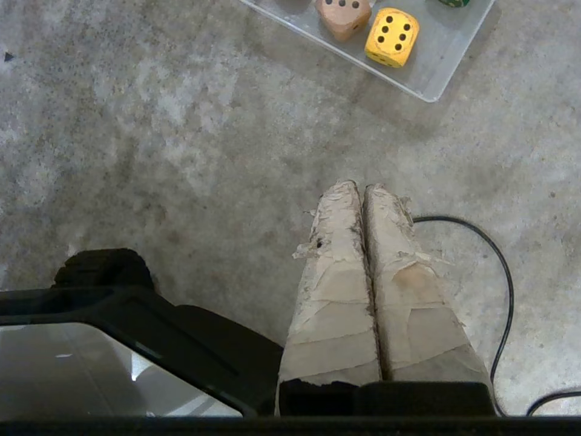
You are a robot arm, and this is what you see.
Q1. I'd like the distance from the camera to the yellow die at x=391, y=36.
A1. 16.7 inches

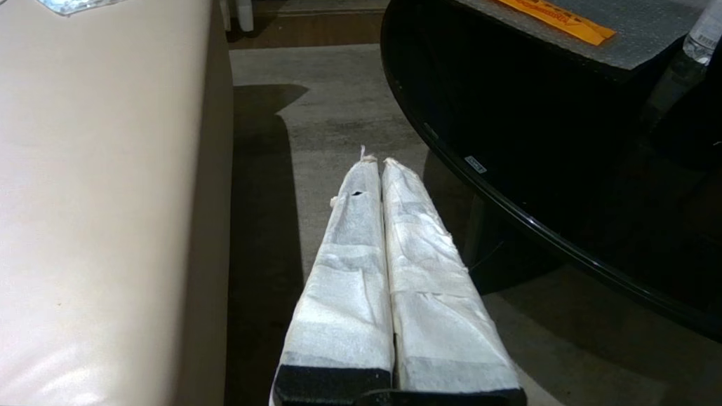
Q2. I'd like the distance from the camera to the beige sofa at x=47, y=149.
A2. 17.2 inches

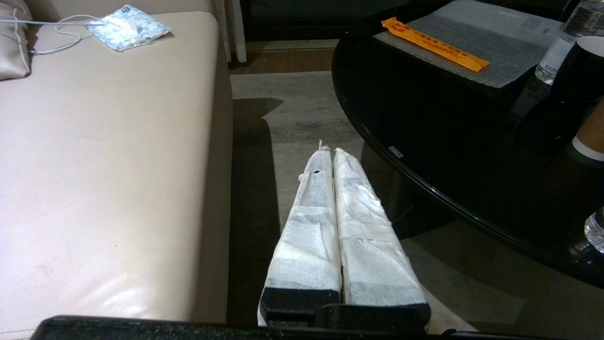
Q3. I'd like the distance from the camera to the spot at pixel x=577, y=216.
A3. 15.3 inches

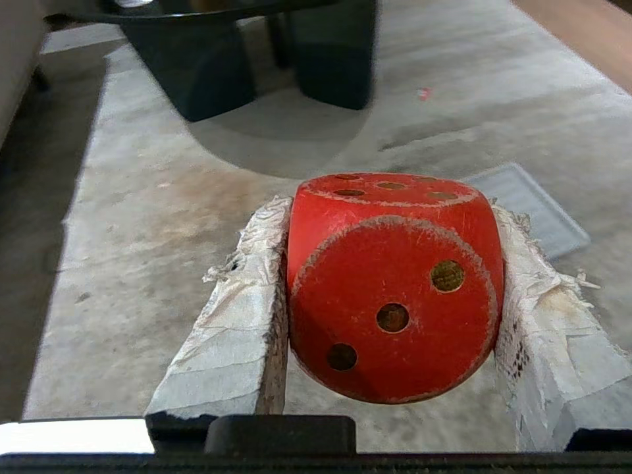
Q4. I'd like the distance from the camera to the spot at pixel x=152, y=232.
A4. 41.1 inches

